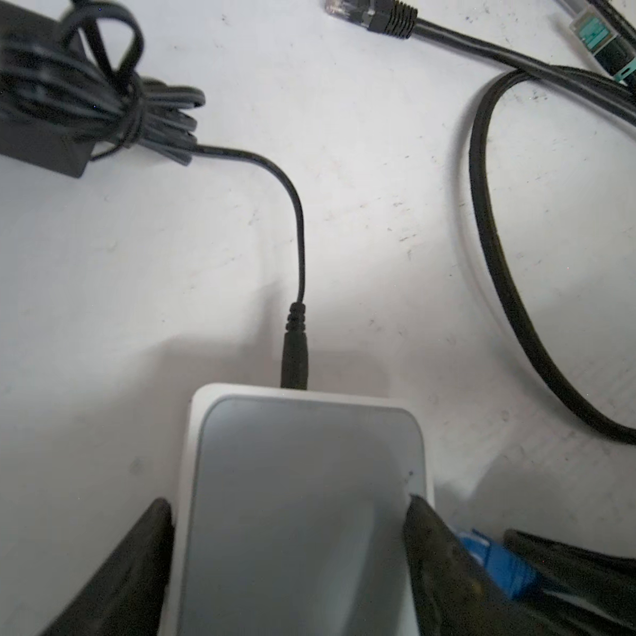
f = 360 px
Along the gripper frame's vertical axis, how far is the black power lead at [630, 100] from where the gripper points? 97 mm up
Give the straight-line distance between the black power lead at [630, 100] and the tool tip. 288 mm
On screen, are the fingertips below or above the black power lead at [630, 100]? below
